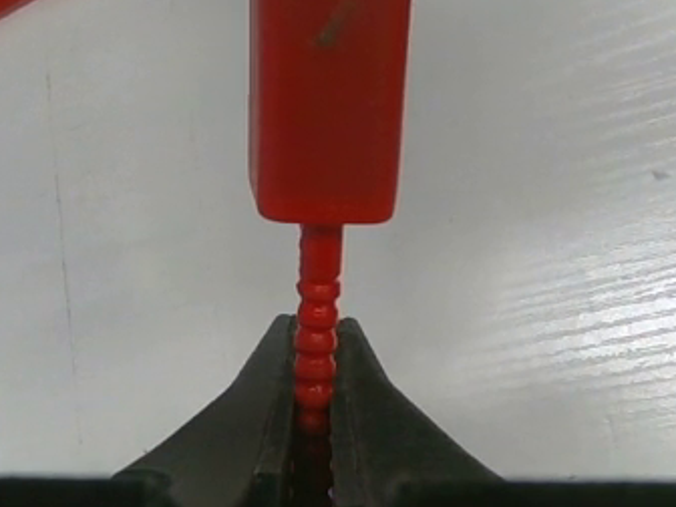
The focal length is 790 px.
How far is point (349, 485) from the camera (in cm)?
7.3
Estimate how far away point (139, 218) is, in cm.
23.5
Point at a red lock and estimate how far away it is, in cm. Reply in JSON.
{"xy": [330, 13], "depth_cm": 8.6}
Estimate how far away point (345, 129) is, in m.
0.090
